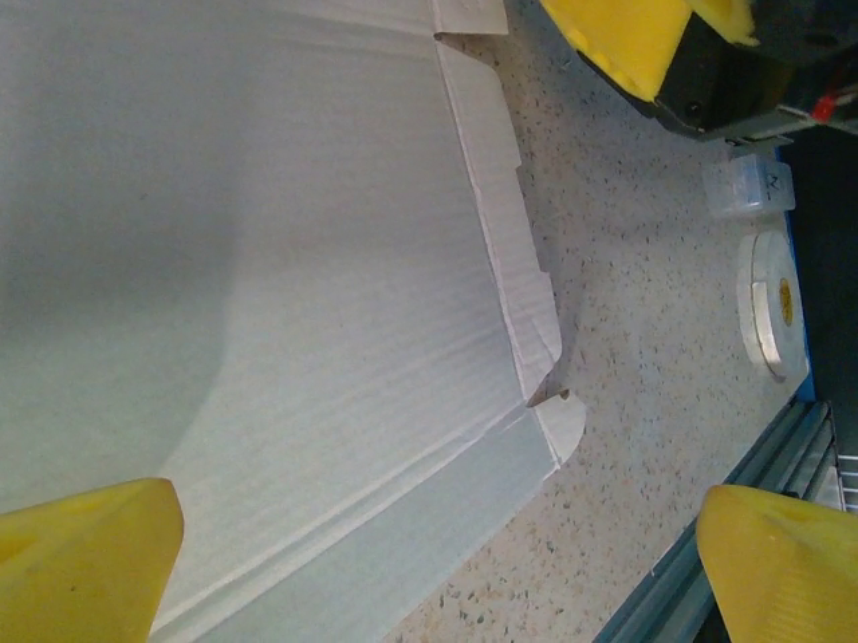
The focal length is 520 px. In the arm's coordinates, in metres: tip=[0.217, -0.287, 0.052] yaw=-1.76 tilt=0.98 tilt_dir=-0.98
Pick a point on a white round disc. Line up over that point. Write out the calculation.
White round disc: pixel (771, 298)
Going straight down, the gripper lands at: (305, 484)
Offset right in the image: about 0.398 m
Offset up in the image: about 0.100 m
Image right, in the arm's axes = (cos(yaw), sin(yaw)) = (cos(-1.76), sin(-1.76)) = (-0.188, -0.982)
Image up, in the arm's axes = (-sin(yaw), cos(yaw)) = (0.982, -0.188)
Move = offset right * image right + offset up * image up = 0.398 * (-0.188, -0.982) + 0.100 * (0.982, -0.188) = (0.023, -0.410) m
New position = tip + move = (0.217, -0.287) + (0.023, -0.410) = (0.240, -0.697) m
Distance to move = sqrt(0.023^2 + (-0.410)^2) = 0.411 m
Lined up before the move (within 0.02 m)? 0.411 >= 0.02, so no
